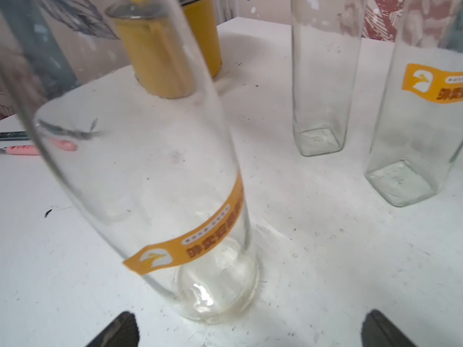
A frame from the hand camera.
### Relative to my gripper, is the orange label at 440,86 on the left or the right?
right

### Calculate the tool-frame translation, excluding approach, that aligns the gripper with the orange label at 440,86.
119 mm to the right and 62 mm up

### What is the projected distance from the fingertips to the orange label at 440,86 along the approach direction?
around 108 mm

